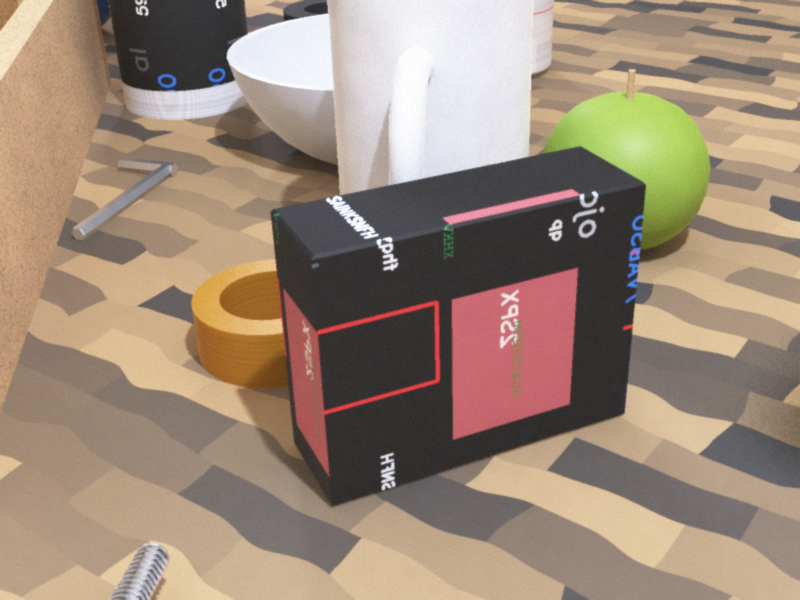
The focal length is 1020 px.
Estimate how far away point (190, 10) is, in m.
0.504
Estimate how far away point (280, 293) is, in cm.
26.1
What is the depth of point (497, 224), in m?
0.244
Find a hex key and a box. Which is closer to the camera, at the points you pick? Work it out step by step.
Hex key: pixel (129, 195), depth ≈ 43.2 cm
Box: pixel (456, 315), depth ≈ 25.1 cm
Compare the depths: 25.1 < 43.2
Closer to the camera: box
